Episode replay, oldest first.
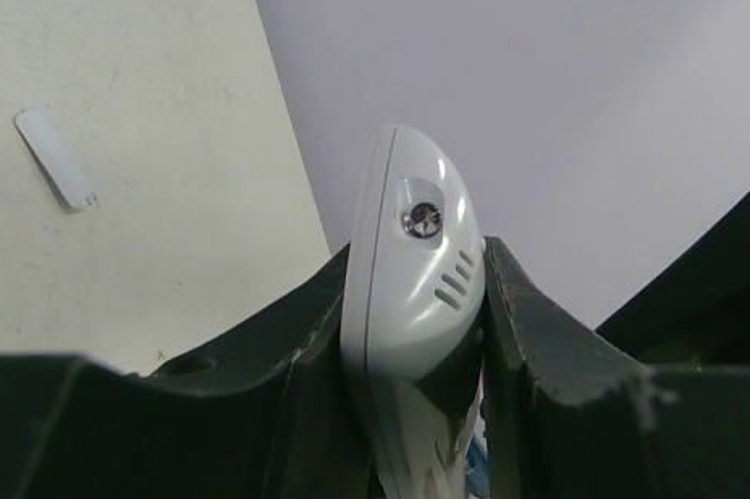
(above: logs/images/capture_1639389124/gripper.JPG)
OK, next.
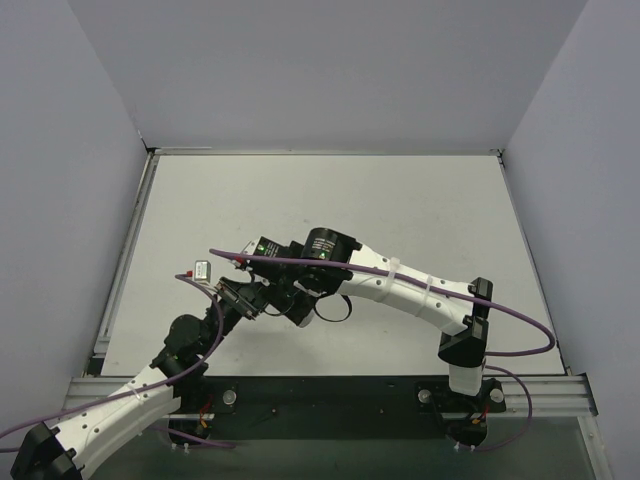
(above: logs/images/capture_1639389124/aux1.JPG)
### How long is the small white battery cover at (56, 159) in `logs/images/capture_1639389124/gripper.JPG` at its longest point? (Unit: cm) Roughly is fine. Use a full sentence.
At its longest, the small white battery cover at (56, 159) in `logs/images/capture_1639389124/gripper.JPG` measures roughly 6 centimeters.

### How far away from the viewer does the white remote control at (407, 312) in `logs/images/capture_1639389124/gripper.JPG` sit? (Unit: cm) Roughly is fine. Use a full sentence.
The distance from the camera to the white remote control at (407, 312) in `logs/images/capture_1639389124/gripper.JPG` comes out to 9 centimeters.

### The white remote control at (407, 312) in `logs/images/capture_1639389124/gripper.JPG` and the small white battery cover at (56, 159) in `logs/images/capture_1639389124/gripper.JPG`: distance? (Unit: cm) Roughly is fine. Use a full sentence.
The straight-line distance between the white remote control at (407, 312) in `logs/images/capture_1639389124/gripper.JPG` and the small white battery cover at (56, 159) in `logs/images/capture_1639389124/gripper.JPG` is 34 centimeters.

